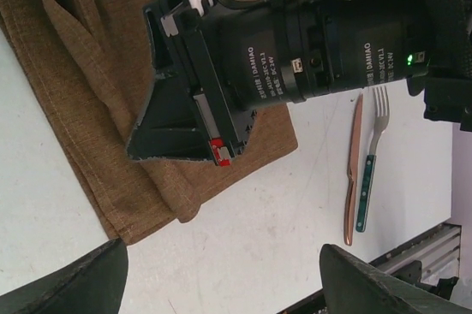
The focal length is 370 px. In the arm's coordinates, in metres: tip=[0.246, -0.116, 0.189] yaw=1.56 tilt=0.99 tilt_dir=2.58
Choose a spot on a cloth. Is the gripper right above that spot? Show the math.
Cloth: pixel (77, 38)
Going straight down, the gripper lands at: (78, 214)
Gap right in the image ≈ -0.003 m
Gap up in the image ≈ 0.128 m
Image right, in the arm's axes = (cos(yaw), sin(yaw)) = (cos(1.56), sin(1.56)) = (0.011, 1.000)
Image up, in the arm's axes = (-sin(yaw), cos(yaw)) = (-1.000, 0.011)
Move = gap right · image right + gap up · image up = -0.003 · (0.011, 1.000) + 0.128 · (-1.000, 0.011) = (-0.128, -0.002) m
New position = tip + move = (0.246, -0.116) + (-0.128, -0.002) = (0.118, -0.118) m
Length of the move = √((-0.128)² + (-0.002)²) = 0.128 m
Lined up (within 0.02 m)? 0.128 ≥ 0.02, so no
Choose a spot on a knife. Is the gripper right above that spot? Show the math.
Knife: pixel (352, 173)
Going straight down, the gripper lands at: (78, 214)
Gap right in the image ≈ 0.382 m
Gap up in the image ≈ 0.031 m
Image right, in the arm's axes = (cos(yaw), sin(yaw)) = (cos(1.56), sin(1.56)) = (0.011, 1.000)
Image up, in the arm's axes = (-sin(yaw), cos(yaw)) = (-1.000, 0.011)
Move = gap right · image right + gap up · image up = 0.382 · (0.011, 1.000) + 0.031 · (-1.000, 0.011) = (-0.027, 0.382) m
New position = tip + move = (0.246, -0.116) + (-0.027, 0.382) = (0.219, 0.266) m
Length of the move = √((-0.027)² + 0.382²) = 0.383 m
Lined up (within 0.02 m)? 0.383 ≥ 0.02, so no
